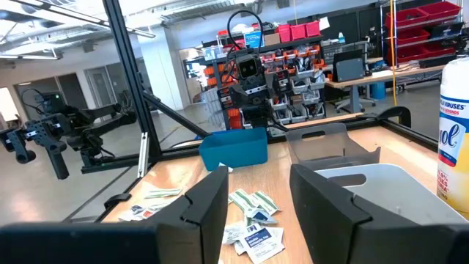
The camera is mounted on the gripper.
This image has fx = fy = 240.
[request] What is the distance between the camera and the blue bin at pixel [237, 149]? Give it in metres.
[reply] Approx. 0.614 m
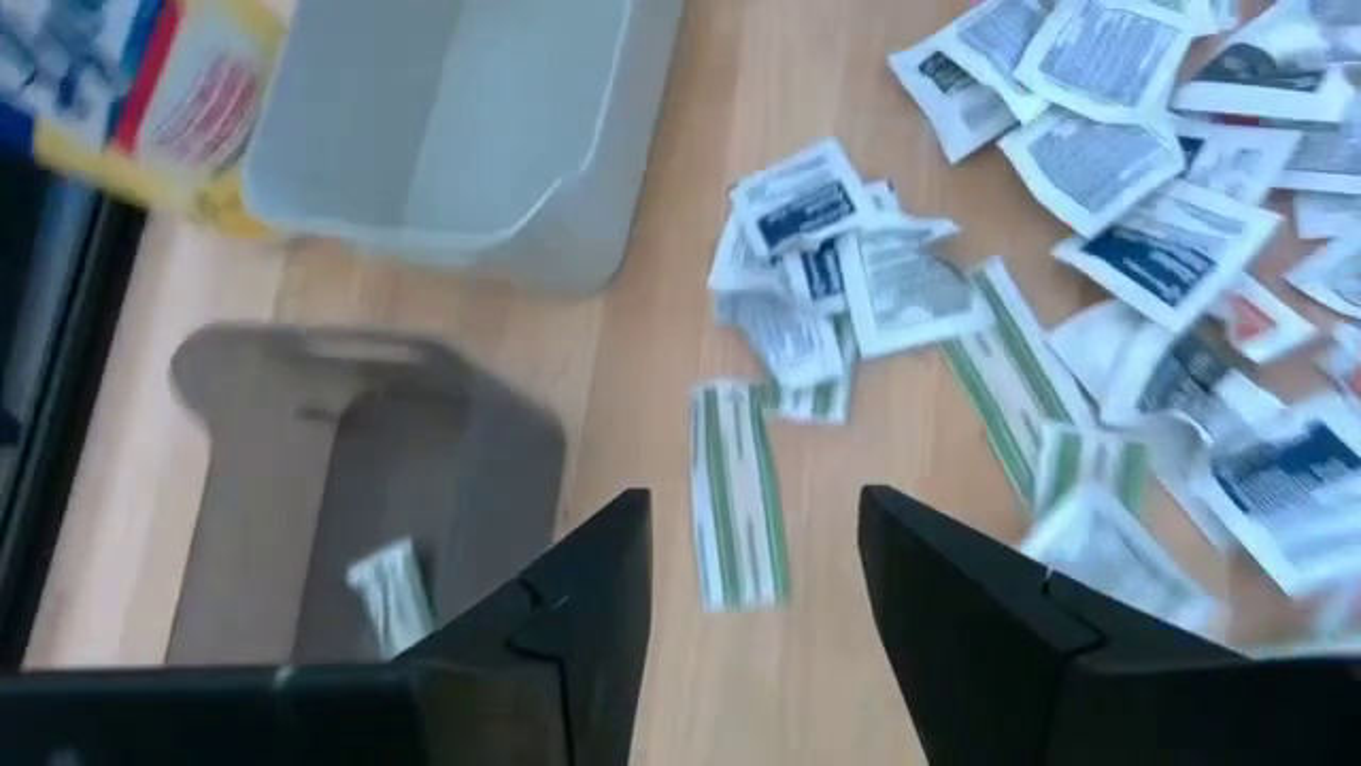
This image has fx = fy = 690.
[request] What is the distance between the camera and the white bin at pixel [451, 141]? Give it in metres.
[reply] Approx. 0.339 m
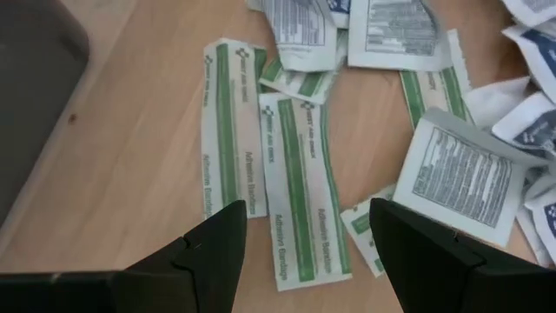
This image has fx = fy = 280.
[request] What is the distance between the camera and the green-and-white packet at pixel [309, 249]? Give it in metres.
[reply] Approx. 0.127 m
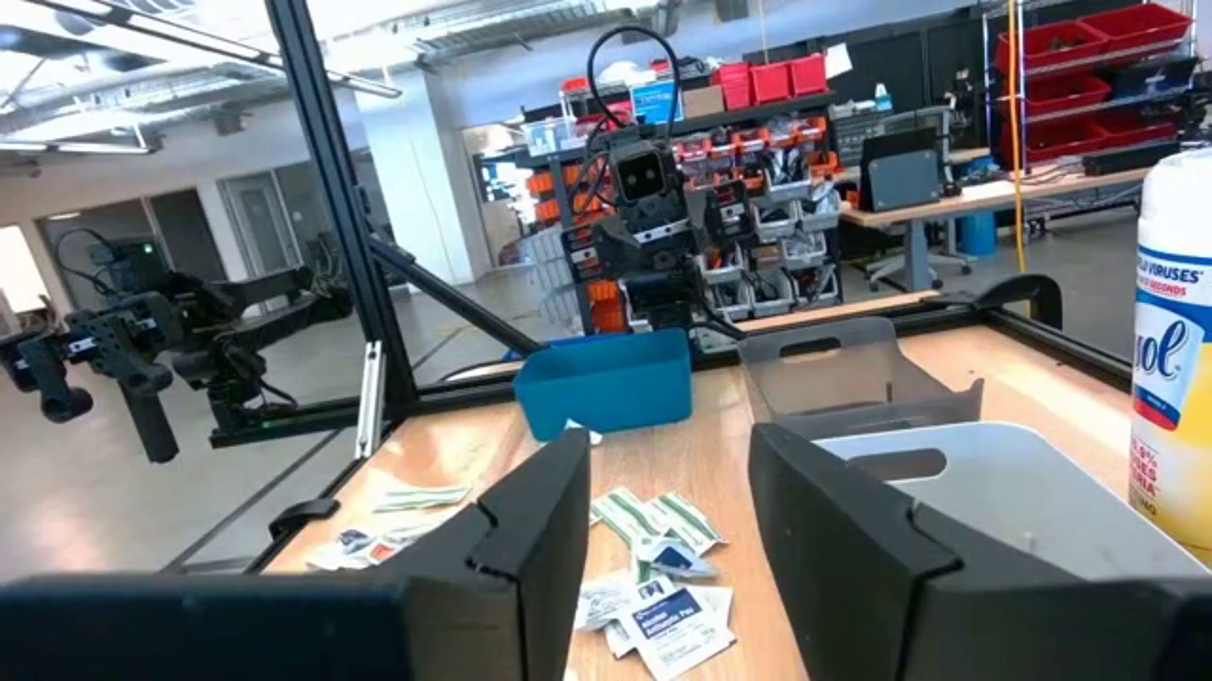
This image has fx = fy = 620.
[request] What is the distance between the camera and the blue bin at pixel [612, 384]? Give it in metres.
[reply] Approx. 0.613 m
